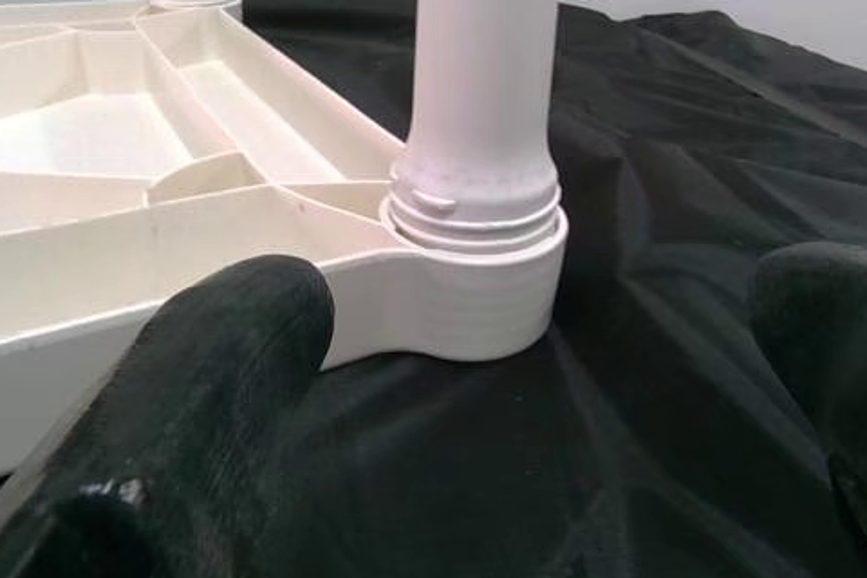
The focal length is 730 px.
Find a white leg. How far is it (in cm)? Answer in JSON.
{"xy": [475, 179], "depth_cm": 18.0}
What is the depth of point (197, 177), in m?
0.219
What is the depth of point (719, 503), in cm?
14.7
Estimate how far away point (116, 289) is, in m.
0.184
